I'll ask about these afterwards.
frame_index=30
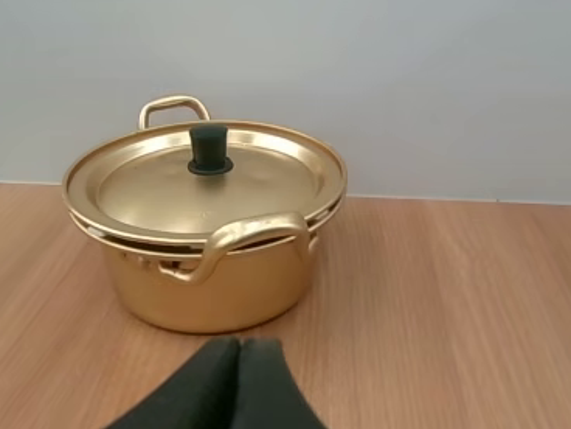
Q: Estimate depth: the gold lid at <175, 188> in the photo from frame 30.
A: Close to 13.7 inches.
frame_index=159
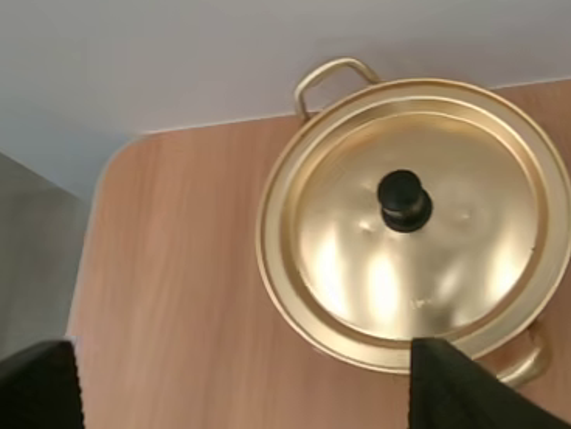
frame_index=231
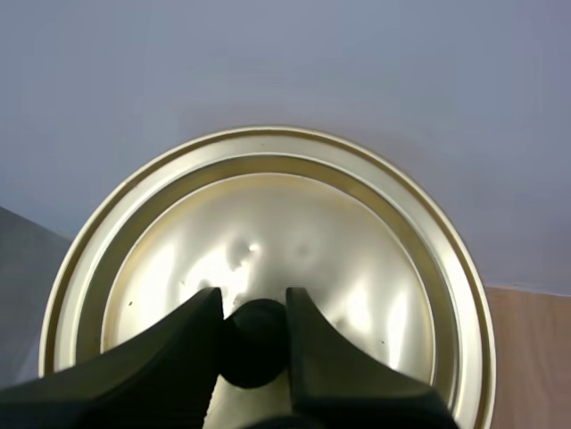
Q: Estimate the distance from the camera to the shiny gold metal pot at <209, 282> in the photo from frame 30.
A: I'd say 12.8 inches.
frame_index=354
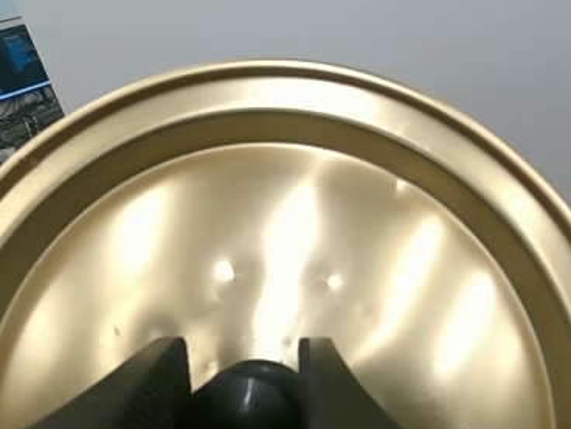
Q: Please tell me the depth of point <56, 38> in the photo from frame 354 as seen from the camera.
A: Estimated at 24.5 inches.
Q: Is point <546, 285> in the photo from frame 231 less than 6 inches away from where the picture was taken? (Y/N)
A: N
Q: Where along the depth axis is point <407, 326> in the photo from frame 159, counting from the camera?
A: Close to 11.8 inches.
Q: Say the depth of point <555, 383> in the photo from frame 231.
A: About 11.0 inches from the camera.
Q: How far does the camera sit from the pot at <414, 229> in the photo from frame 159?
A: It's 12.4 inches away.
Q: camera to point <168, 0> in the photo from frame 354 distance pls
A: It's roughly 22.2 inches from the lens.
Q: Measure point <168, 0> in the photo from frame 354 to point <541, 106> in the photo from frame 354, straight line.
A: The distance is about 13.7 inches.
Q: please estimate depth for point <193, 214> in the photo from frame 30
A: Its depth is about 12.7 inches.
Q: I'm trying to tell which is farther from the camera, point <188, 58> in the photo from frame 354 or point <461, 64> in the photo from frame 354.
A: The farther one is point <188, 58> in the photo from frame 354.
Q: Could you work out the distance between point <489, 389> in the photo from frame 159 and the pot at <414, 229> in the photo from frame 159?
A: That's roughly 9.0 inches.
